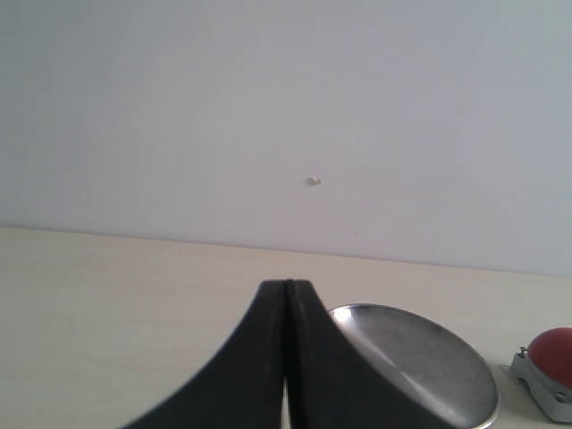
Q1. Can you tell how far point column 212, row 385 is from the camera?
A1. 2.7 in

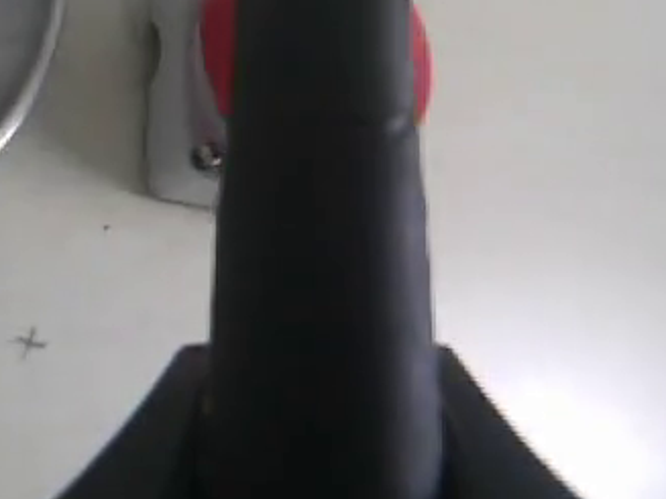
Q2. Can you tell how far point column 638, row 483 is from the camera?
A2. 19.4 in

